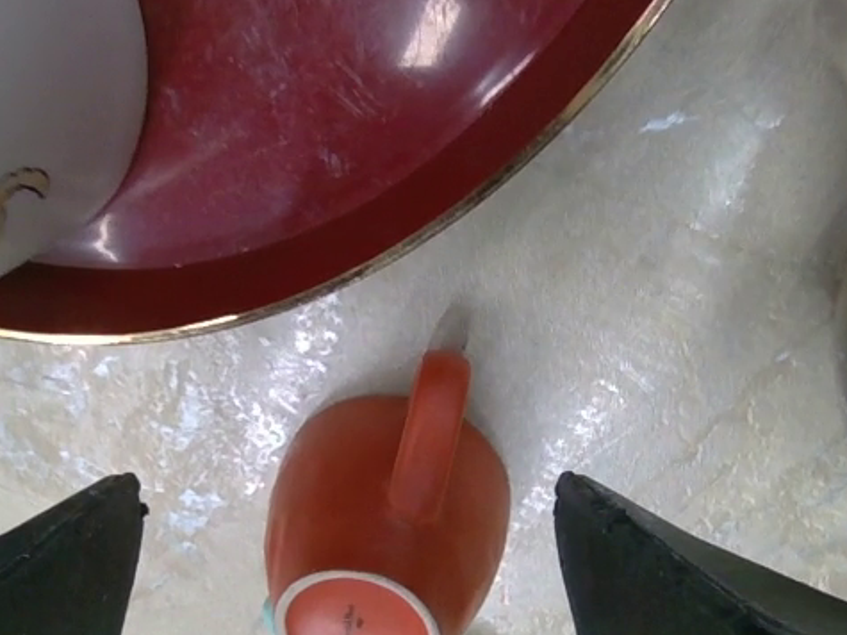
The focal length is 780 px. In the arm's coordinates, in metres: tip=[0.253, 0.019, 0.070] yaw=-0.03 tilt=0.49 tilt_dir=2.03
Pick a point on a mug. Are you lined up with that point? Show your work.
Mug: pixel (387, 494)
Spot straight below the gripper: (377, 464)
Gap right in the picture ≈ 0.003 m
Gap up in the picture ≈ -0.005 m
Picture right, in the arm's axes = (cos(yaw), sin(yaw)) = (cos(-0.03), sin(-0.03)) = (1.000, -0.030)
Picture up, in the arm's axes = (-sin(yaw), cos(yaw)) = (0.030, 1.000)
Move = gap right × picture right + gap up × picture up = 0.003 × (1.000, -0.030) + (-0.005) × (0.030, 1.000) = (0.003, -0.005) m
Target = tip + move = (0.253, 0.019) + (0.003, -0.005) = (0.256, 0.014) m
Length of the move = √(0.003² + (-0.005)²) = 0.006 m
Lined up (within 0.02 m)? 0.006 < 0.02, so yes
